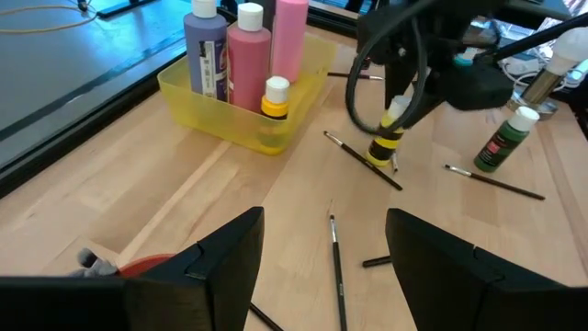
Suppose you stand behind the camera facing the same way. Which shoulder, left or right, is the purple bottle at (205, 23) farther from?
right
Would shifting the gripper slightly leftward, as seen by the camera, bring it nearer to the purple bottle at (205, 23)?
yes
